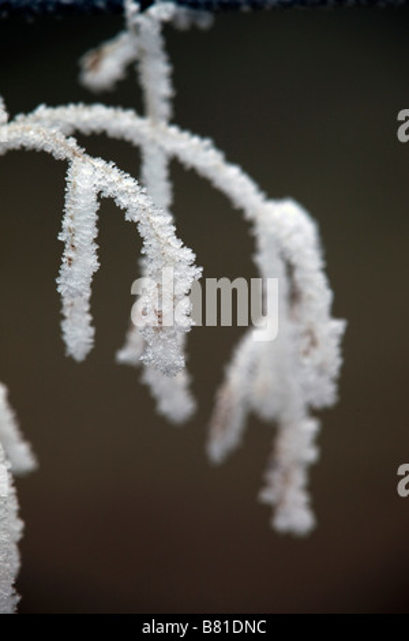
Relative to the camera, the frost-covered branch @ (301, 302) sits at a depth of 18.2 cm.
